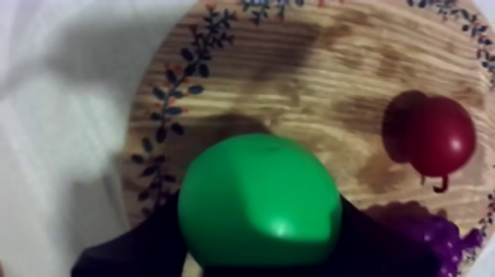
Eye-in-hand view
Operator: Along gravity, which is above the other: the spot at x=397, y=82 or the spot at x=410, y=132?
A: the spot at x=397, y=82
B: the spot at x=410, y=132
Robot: B
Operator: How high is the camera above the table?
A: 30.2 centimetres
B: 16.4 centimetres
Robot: B
